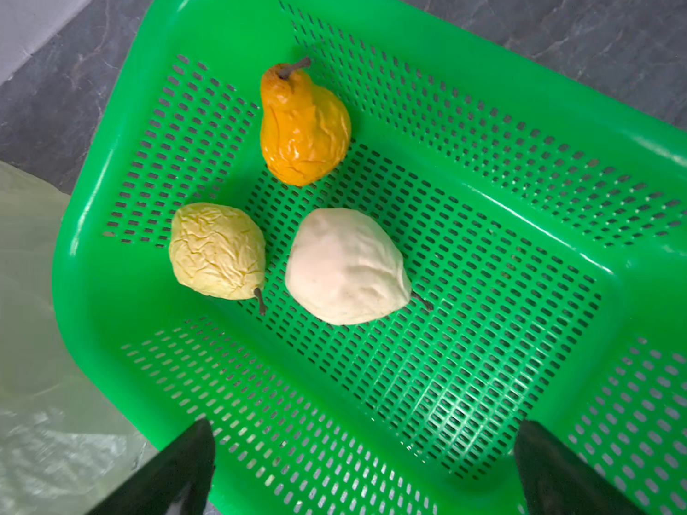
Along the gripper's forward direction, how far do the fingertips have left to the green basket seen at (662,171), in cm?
6.8 centimeters
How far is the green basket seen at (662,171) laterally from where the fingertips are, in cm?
Right: 12.0 centimeters
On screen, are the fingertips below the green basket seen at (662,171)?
Yes
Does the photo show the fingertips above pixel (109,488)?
Yes
